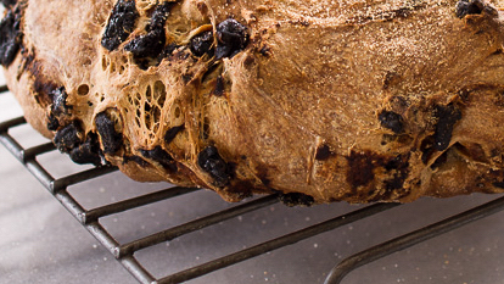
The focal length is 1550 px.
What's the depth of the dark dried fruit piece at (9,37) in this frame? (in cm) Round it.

55 centimeters

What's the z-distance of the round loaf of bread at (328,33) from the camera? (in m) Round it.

0.50 meters

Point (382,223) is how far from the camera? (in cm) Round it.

55 centimeters

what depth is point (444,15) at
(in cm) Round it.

51 centimeters

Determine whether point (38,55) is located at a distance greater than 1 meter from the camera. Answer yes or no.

no

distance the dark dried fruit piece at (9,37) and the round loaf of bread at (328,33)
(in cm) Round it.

12 centimeters

